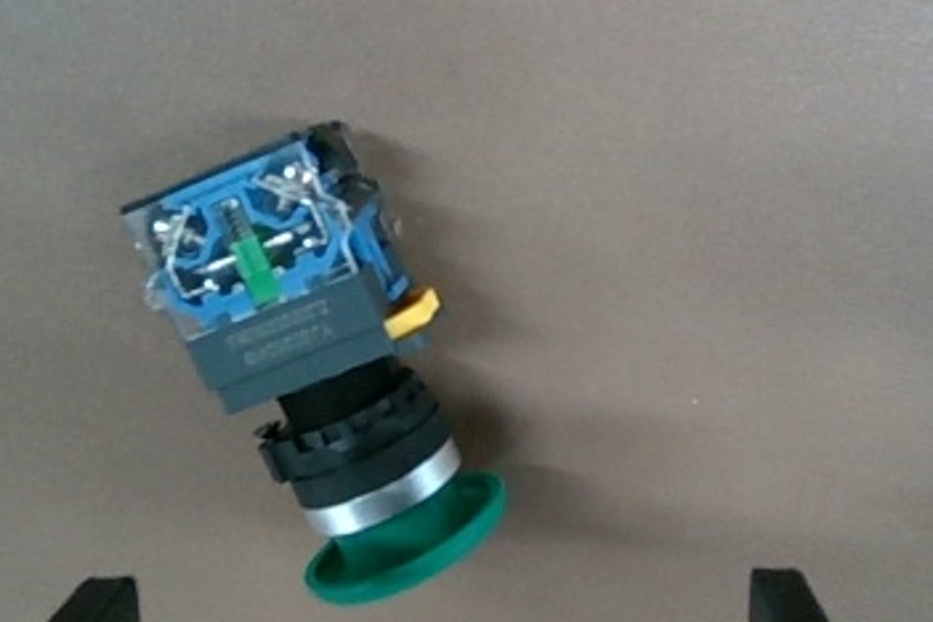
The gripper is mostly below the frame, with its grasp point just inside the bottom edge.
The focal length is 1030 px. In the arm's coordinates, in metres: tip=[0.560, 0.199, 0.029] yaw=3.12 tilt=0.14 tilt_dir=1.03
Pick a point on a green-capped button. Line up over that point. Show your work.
Green-capped button: pixel (304, 354)
Spot straight below the gripper: (459, 557)
Gap right in the image ≈ -0.025 m
Gap up in the image ≈ 0.036 m
Image right, in the arm's axes = (cos(yaw), sin(yaw)) = (cos(3.12), sin(3.12)) = (-1.000, 0.022)
Image up, in the arm's axes = (-sin(yaw), cos(yaw)) = (-0.022, -1.000)
Move = gap right × image right + gap up × image up = -0.025 × (-1.000, 0.022) + 0.036 × (-0.022, -1.000) = (0.024, -0.037) m
New position = tip + move = (0.560, 0.199) + (0.024, -0.037) = (0.584, 0.162) m
Length of the move = √(0.024² + (-0.037)²) = 0.044 m
Lined up to begin with (within 0.02 m)? 0.044 ≥ 0.02, so no
